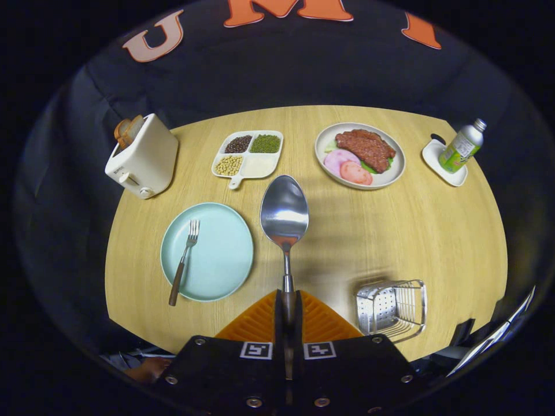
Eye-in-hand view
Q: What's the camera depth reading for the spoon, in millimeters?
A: 157
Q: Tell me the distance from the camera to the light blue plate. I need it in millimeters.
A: 328
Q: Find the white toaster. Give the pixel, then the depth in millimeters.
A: (x=141, y=156), 323 millimetres
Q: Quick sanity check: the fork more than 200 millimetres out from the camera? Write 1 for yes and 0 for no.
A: 1
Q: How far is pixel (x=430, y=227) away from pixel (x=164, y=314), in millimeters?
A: 594
